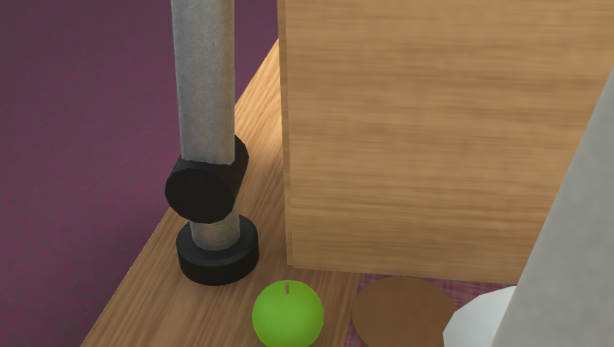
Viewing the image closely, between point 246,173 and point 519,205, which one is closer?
point 519,205

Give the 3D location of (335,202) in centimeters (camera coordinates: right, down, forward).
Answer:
(2.7, 2.8, 53.6)

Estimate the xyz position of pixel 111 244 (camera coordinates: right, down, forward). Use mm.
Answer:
(-540, 196, 1578)

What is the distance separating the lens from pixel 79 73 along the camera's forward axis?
97.11 inches

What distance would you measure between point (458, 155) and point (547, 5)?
140 mm

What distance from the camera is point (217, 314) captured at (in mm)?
542

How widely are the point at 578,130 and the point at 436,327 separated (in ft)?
0.695

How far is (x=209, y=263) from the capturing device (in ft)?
1.812

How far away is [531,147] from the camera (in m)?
0.479

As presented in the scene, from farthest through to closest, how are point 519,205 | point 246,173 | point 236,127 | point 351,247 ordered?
point 236,127 > point 246,173 > point 351,247 > point 519,205

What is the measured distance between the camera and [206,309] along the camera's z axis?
0.548m

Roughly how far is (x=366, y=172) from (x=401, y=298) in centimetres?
13.3

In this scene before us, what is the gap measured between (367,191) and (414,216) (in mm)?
53

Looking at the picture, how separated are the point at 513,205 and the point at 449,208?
0.183 feet

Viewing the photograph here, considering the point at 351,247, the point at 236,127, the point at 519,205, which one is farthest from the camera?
the point at 236,127

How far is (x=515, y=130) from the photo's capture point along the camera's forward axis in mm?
471

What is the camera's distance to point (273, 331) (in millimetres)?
475

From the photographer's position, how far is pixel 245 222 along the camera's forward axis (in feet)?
1.965

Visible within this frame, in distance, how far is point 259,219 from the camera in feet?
2.156

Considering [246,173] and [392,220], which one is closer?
[392,220]

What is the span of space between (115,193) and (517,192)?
148.2 cm

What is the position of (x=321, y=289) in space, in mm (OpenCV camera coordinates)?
(14, 115, 568)
